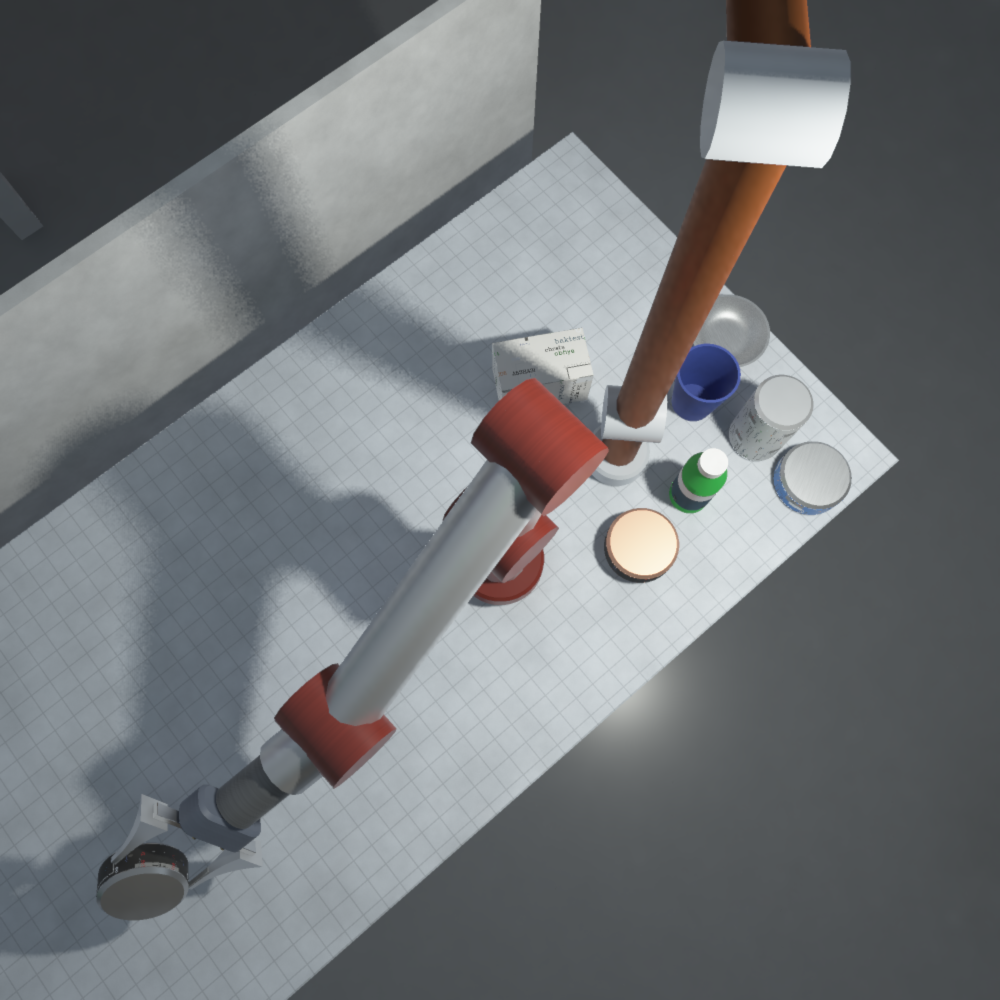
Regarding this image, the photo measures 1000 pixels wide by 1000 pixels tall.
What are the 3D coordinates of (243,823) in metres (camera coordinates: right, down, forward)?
(-0.244, 0.308, 0.854)

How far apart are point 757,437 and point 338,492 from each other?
19.73 inches

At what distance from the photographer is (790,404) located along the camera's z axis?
99.5cm

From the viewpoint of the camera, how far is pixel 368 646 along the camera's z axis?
31.26 inches

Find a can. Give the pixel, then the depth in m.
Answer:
(641,545), 1.042 m

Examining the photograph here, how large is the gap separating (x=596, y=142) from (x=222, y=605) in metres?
1.387

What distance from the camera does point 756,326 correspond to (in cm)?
113.9

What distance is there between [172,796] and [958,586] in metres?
1.434

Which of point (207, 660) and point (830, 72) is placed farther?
point (207, 660)

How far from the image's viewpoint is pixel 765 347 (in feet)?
3.669

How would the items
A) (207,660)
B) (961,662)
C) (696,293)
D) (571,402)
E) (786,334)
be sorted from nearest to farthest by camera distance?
(696,293), (207,660), (571,402), (961,662), (786,334)

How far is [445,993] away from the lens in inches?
60.00

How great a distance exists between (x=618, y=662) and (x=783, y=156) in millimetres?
683

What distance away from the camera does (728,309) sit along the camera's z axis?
3.765 feet

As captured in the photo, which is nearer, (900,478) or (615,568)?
(615,568)

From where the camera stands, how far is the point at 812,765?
162.2 centimetres

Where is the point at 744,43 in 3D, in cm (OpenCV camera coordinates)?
(12.3, -23.0, 45.3)

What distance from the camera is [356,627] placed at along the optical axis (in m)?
1.051
